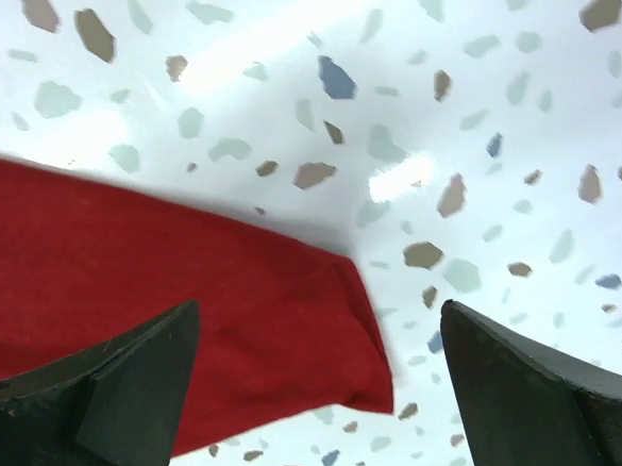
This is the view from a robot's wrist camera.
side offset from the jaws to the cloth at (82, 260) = Left 0.118 m.
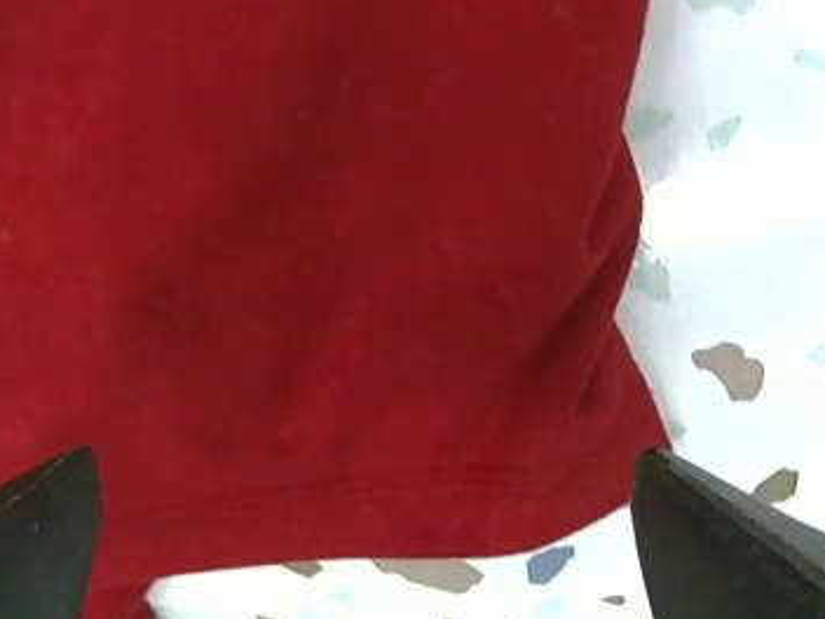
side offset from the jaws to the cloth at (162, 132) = Left 0.042 m.
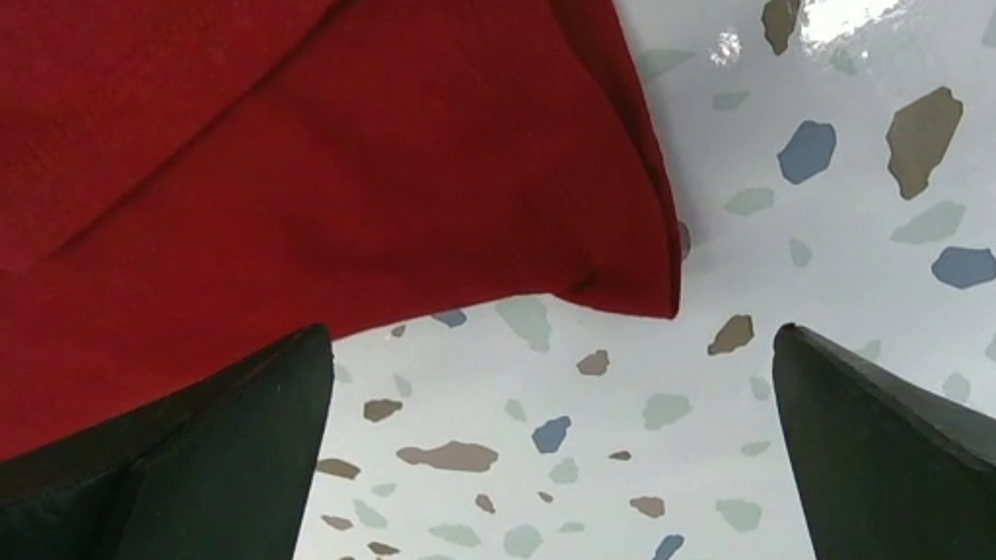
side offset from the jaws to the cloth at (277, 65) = Left 0.064 m.
